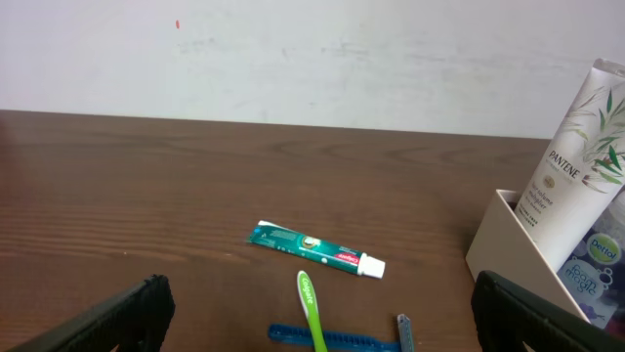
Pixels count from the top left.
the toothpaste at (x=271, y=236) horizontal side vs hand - Left
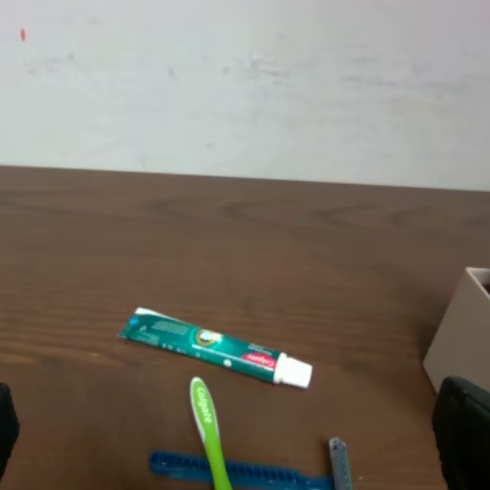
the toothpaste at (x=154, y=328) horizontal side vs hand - Left
